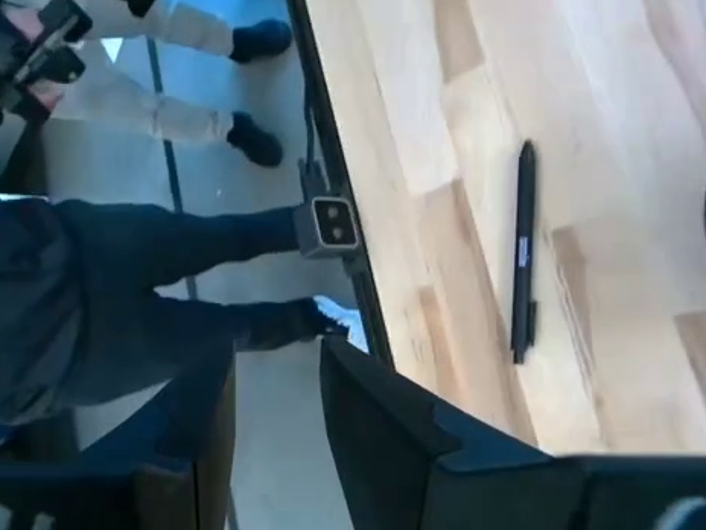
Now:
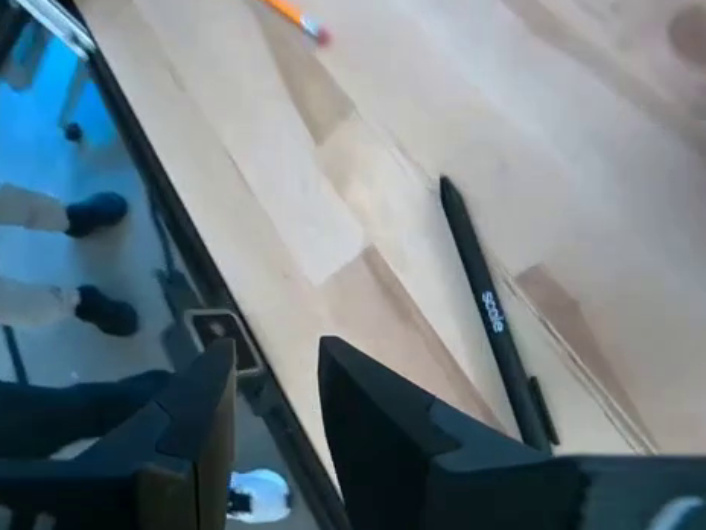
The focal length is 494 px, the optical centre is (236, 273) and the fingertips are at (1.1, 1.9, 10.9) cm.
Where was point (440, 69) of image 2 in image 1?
[561, 47]
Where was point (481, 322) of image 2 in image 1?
[514, 256]
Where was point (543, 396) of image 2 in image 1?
[535, 314]
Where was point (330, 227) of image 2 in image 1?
[436, 156]
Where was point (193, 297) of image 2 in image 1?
[322, 183]
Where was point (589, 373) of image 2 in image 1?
[572, 309]
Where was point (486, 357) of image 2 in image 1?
[509, 279]
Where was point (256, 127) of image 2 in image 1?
[401, 51]
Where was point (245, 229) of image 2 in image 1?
[373, 139]
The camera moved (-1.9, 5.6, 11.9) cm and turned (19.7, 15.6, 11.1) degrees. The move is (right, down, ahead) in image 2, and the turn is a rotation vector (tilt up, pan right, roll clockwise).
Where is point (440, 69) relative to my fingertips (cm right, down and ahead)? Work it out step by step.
Match in image 1: (561, 47)
Lens distortion: small
Corrected for the turn = (561, 47) rotated by (-19.7, -15.6, -11.1) degrees = (350, 210)
Parallax in y = 210 - 69 = 141 px
Pixels from centre = 210 - 273 = -63 px
Depth = (focal length × move down - pixels from centre × move ahead) / parallax = (494 × 5.6 - (-63) × 11.9) / 141 = (2766.4 - (-749.7)) / 141 = 3516.1 / 141 = 24.9 cm
Right of the camera = (x - centre x) × depth / focal length = (440 - 236) × 24.9 / 494 = 10.3 cm
Down from the camera = (y - centre y) × depth / focal length = (69 - 273) × 24.9 / 494 = -10.3 cm
Offset = (right, down, depth) - fingertips = (10.3, -10.3, 24.9) - (1.1, 1.9, 10.9) = (9.2, -12.2, 14.0) cm
Between the fingers? no
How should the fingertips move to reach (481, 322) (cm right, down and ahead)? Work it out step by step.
Match in image 1: (514, 256)
Lens distortion: small
Corrected for the turn = (514, 256) rotated by (-19.7, -15.6, -11.1) degrees = (371, 385)
Parallax in x = 371 - 481 = -110 px
Pixels from centre = 371 - 236 = 135 px
Depth = (focal length × move right - pixels from centre × move ahead) / parallax = (494 × (-1.9) - 135 × 11.9) / (-110) = (-938.6 - 1606.5) / (-110) = -2545.1 / (-110) = 23.1 cm
Right of the camera = (x - centre x) × depth / focal length = (481 - 236) × 23.1 / 494 = 11.5 cm
Down from the camera = (y - centre y) × depth / focal length = (322 - 273) × 23.1 / 494 = 2.3 cm
Offset = (right, down, depth) - fingertips = (11.5, 2.3, 23.1) - (1.1, 1.9, 10.9) = (10.4, 0.4, 12.2) cm
Between the fingers? no
